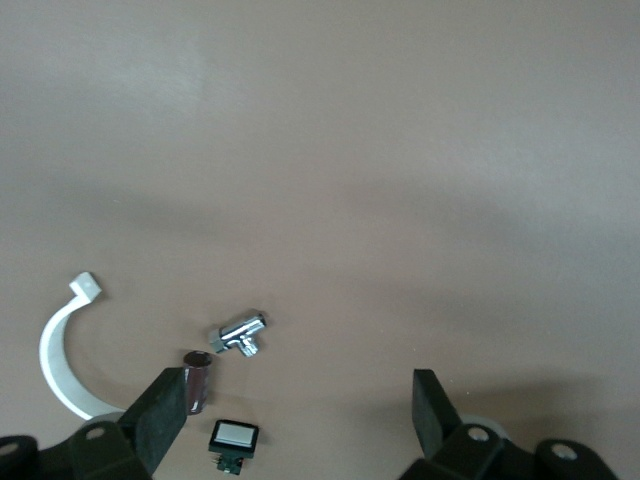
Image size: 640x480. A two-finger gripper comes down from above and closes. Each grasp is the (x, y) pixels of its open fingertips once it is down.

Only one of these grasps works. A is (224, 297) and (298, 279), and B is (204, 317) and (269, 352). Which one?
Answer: B

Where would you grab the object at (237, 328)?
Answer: [[231, 311], [256, 358]]

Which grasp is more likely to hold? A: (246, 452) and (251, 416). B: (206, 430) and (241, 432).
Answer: A

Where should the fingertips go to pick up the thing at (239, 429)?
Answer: [[207, 433], [264, 430]]

